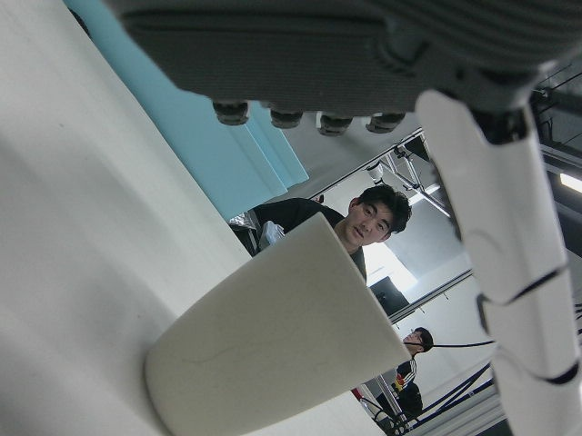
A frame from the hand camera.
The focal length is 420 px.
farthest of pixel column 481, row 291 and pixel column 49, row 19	pixel column 49, row 19
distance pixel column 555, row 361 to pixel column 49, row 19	40.6 centimetres
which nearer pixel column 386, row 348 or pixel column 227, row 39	pixel column 227, row 39
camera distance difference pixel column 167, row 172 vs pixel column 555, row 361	32.6 centimetres
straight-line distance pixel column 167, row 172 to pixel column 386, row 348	31.2 centimetres
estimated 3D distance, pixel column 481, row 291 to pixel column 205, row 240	33.4 centimetres
